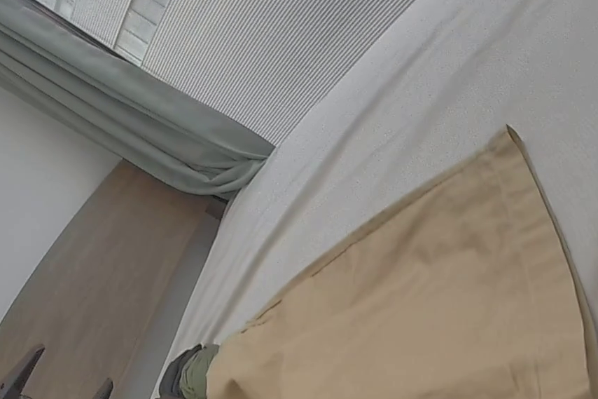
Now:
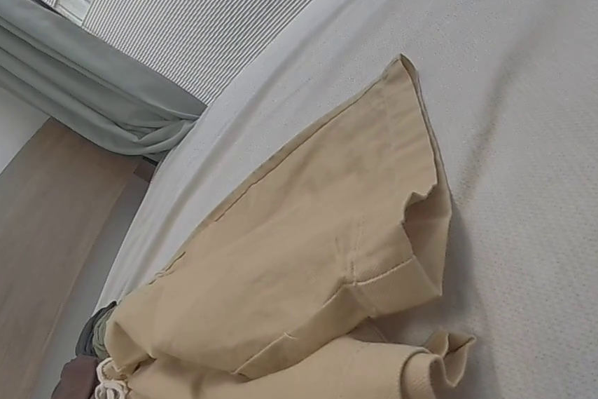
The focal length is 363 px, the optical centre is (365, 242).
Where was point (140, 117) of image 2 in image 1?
[210, 158]
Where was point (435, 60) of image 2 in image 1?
[541, 134]
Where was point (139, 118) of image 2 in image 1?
[209, 159]
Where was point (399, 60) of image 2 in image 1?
[506, 132]
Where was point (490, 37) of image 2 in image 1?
out of view
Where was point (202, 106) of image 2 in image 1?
[269, 147]
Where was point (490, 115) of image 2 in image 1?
out of view
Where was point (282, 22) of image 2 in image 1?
[344, 61]
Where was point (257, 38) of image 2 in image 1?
[320, 79]
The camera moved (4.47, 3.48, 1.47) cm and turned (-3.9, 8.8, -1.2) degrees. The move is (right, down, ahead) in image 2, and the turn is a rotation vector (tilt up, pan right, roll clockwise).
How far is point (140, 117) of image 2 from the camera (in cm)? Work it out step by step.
Same point in image 1: (210, 158)
Lens distortion: too large to triangulate
Depth by eye ≈ 112.2 cm
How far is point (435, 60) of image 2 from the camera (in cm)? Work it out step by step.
Same point in image 1: (541, 134)
Lens distortion: too large to triangulate
Depth by eye ≈ 23.6 cm
